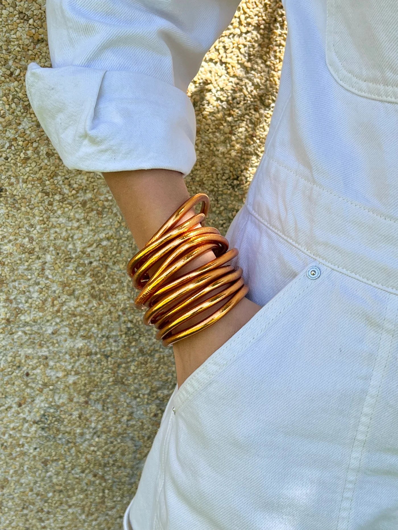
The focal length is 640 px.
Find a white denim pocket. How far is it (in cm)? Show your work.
Location: (250, 331)
Edge pixels: (174, 402), (323, 265)
Span in the image = √((323 − 174)² + (402 − 265)²) = 202 px
Real span ≈ 13.8 cm
Distance from the camera = focal length × real span / span in the image = 640 × 13.8 / 202 = 43.7 cm
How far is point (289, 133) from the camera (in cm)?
44.9
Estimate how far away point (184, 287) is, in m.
0.438
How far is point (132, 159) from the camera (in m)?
0.438
